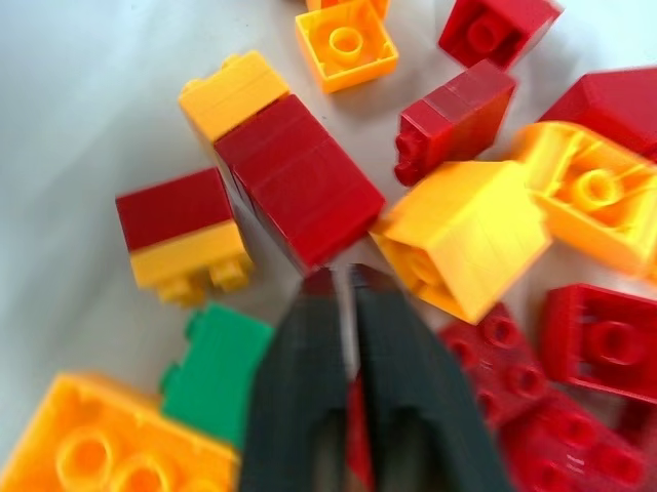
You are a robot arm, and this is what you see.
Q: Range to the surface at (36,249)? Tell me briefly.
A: Somewhere near 12.5cm.
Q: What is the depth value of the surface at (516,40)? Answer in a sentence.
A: The camera is 13.6cm from the surface at (516,40).
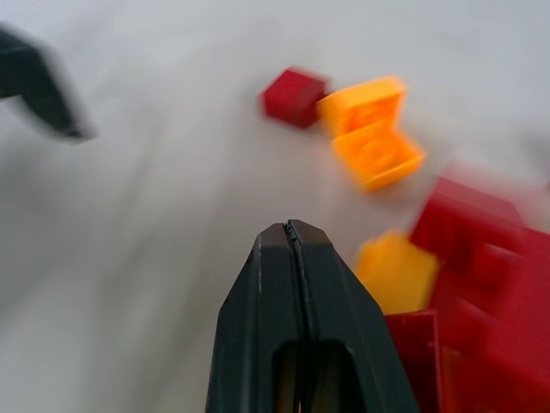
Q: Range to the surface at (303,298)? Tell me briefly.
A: Somewhere near 6.3cm.
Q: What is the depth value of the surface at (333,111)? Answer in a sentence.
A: The camera is 17.5cm from the surface at (333,111).
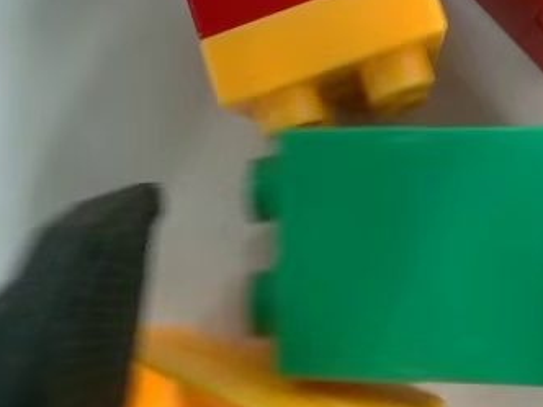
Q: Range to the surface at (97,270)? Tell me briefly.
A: Somewhere near 7.6cm.
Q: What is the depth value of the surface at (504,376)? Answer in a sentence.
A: The camera is 8.2cm from the surface at (504,376).
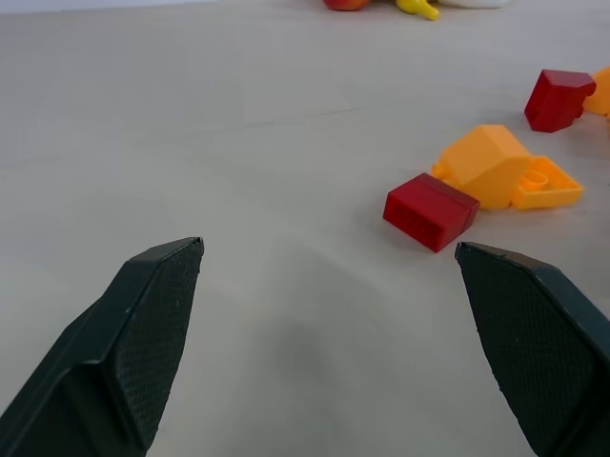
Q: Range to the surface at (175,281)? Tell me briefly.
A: Somewhere near 8.1cm.
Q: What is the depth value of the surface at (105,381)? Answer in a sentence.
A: The camera is 5.6cm from the surface at (105,381).
